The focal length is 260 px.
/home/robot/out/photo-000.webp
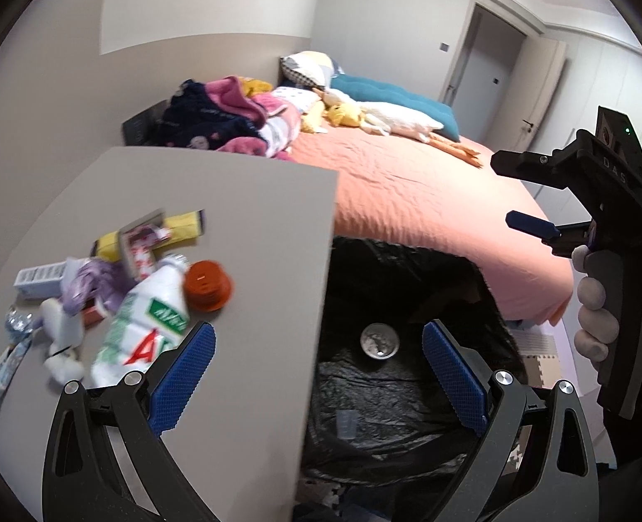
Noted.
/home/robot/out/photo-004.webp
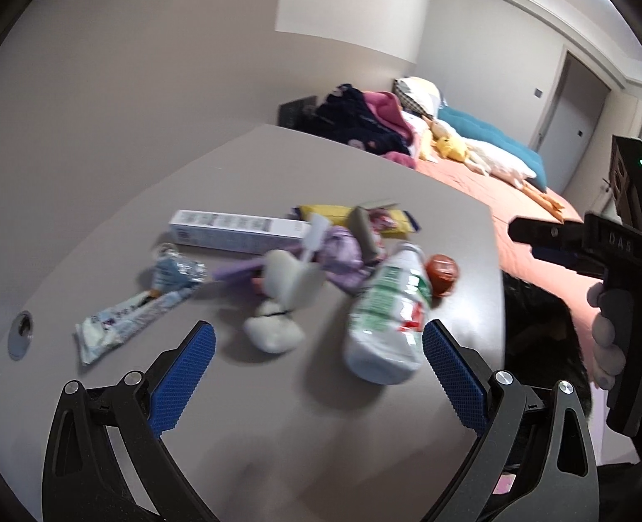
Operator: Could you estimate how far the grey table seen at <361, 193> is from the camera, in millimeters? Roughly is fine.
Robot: Depth: 352 millimeters.
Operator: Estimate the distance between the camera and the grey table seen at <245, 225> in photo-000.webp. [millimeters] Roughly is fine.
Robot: Roughly 287 millimeters from the viewpoint.
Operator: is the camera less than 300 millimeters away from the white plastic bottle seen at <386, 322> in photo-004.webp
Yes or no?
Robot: Yes.
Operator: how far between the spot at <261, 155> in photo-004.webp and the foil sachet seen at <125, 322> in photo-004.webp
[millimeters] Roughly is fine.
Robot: Estimated: 329 millimeters.
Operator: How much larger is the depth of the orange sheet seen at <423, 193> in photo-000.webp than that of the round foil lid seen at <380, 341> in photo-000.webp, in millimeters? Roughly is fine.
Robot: About 467 millimeters.
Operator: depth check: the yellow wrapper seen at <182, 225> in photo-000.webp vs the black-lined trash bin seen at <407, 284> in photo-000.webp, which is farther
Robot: The black-lined trash bin is further away.
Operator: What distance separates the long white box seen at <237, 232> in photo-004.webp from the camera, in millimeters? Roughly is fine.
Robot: I'd estimate 234 millimeters.
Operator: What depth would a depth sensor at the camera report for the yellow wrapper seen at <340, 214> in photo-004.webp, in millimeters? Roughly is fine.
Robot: That's 280 millimeters.
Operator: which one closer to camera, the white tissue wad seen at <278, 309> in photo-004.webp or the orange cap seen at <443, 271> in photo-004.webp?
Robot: I'd say the white tissue wad.
